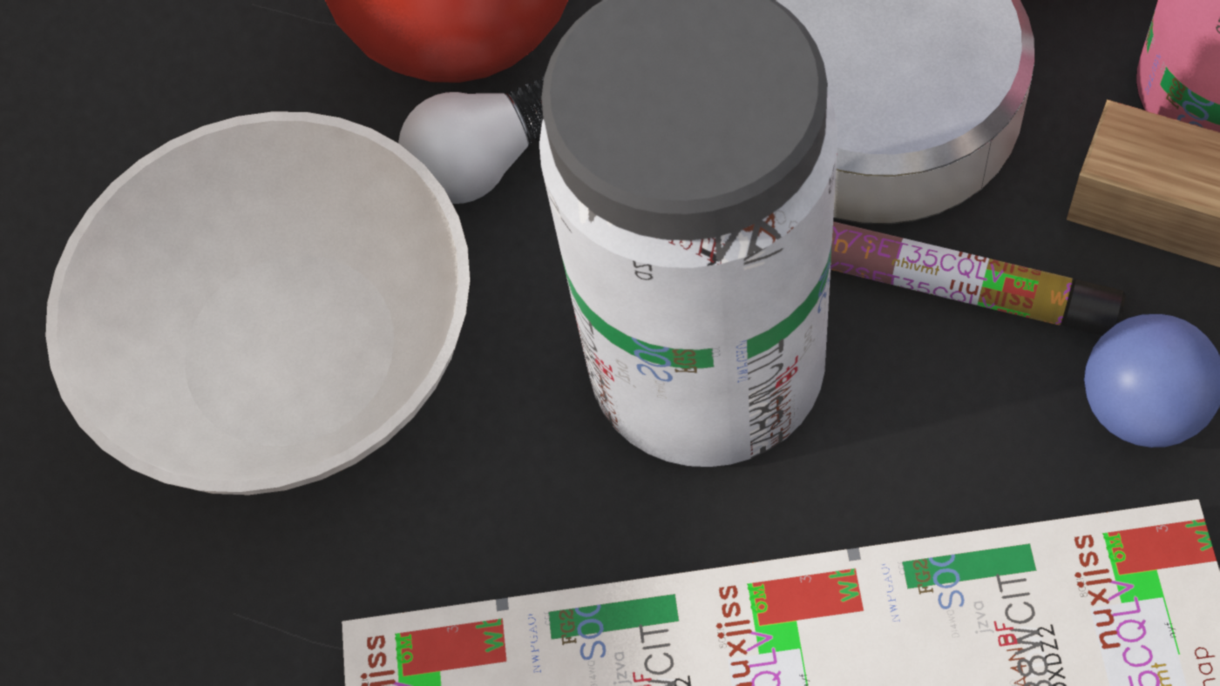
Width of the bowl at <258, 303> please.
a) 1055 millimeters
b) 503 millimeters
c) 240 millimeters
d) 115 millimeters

d) 115 millimeters

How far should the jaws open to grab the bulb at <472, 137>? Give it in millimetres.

26 millimeters

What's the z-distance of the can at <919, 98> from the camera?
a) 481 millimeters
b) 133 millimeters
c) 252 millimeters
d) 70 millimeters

a) 481 millimeters

